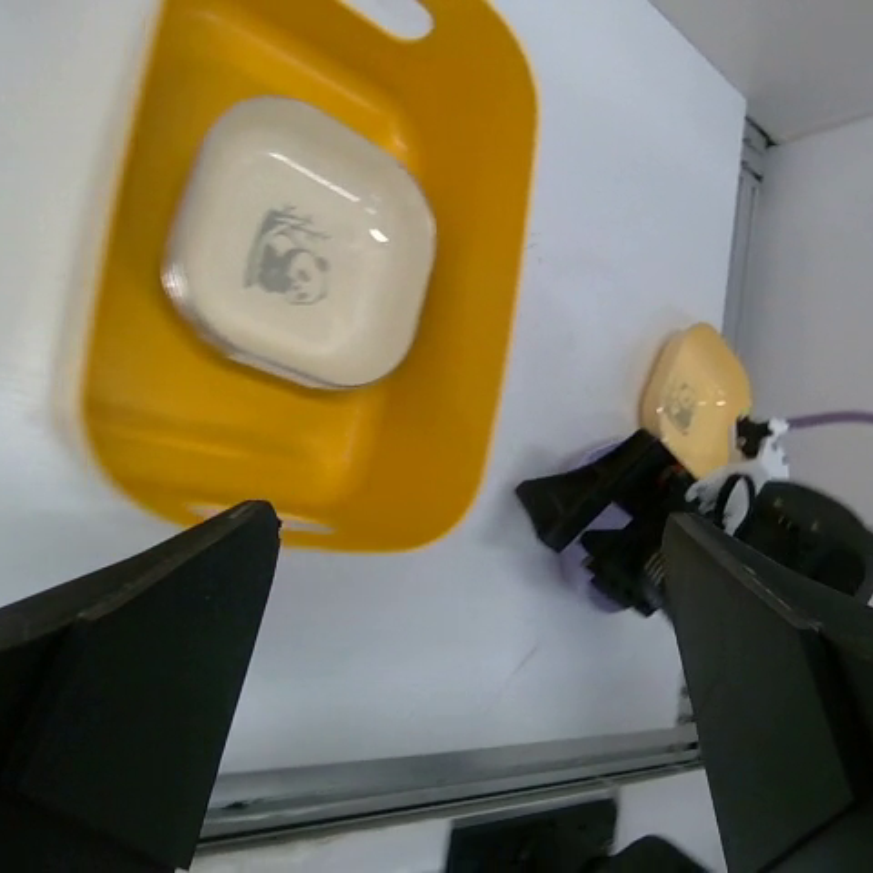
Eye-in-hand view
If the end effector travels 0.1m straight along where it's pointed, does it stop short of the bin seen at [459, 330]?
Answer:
Yes
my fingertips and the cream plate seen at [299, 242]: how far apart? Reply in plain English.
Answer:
The fingertips are 0.323m from the cream plate seen at [299, 242].
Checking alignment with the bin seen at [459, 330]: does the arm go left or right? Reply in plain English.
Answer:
Left, I think.
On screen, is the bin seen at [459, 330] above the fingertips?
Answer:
Yes.
